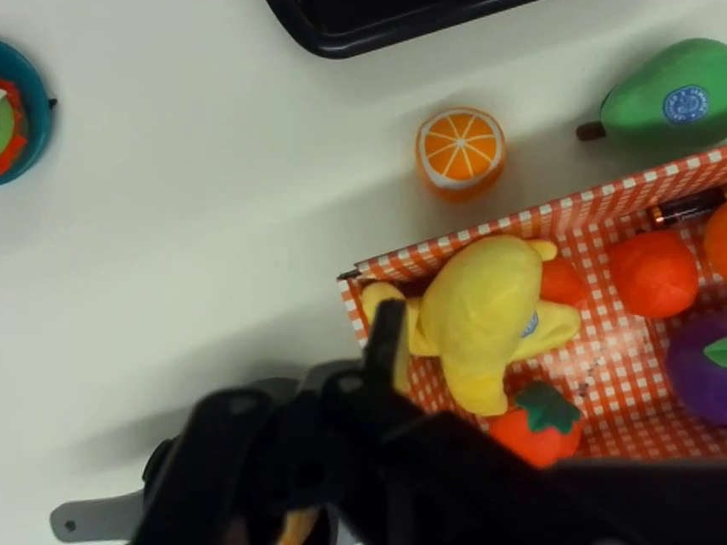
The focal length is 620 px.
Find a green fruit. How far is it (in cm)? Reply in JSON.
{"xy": [679, 100], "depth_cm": 33.9}
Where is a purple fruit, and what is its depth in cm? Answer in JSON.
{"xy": [694, 377], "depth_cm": 34.7}
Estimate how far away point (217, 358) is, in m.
0.427
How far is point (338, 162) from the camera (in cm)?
41.0
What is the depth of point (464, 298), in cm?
30.3
